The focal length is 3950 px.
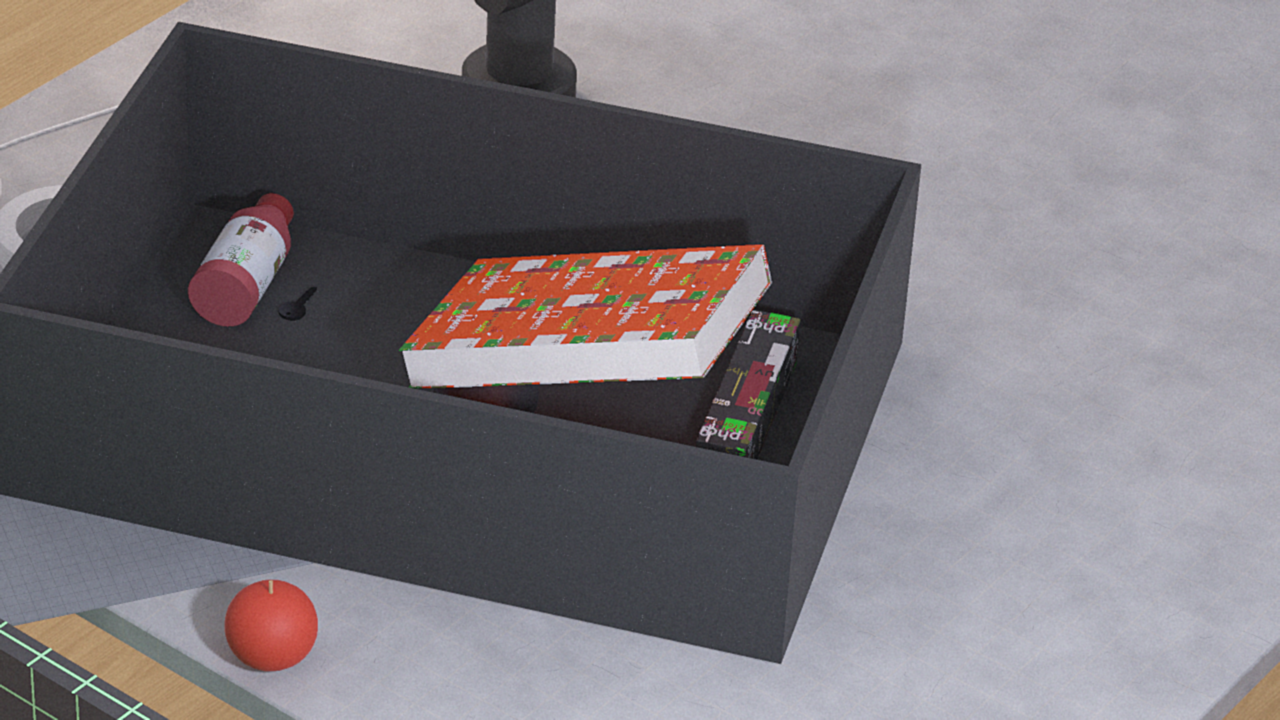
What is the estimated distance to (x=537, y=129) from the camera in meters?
3.069

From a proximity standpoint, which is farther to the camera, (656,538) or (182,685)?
(182,685)

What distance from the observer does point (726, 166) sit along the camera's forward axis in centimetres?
304.1

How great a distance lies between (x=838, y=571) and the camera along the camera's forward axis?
2882 millimetres

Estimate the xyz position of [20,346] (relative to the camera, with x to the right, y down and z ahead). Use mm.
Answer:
(-441, -10, 2813)

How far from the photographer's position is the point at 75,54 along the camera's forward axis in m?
5.034

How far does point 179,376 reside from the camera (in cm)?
278.9

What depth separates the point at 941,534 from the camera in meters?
2.922

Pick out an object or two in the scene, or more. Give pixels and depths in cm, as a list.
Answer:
- key (296, 307): 309.3 cm
- bottle (242, 262): 305.8 cm

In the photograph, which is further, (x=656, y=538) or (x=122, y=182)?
(x=122, y=182)

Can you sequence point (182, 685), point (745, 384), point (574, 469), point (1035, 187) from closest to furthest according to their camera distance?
1. point (574, 469)
2. point (745, 384)
3. point (1035, 187)
4. point (182, 685)

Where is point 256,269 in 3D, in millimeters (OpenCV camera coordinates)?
(-297, -70, 3065)

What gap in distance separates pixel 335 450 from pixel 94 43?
7.757 feet

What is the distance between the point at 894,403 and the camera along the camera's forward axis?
3.046m

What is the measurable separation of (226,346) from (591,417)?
0.292 meters

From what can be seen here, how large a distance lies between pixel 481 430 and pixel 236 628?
0.218 m

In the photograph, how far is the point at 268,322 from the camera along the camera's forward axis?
3081mm

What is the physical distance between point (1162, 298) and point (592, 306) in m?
0.539
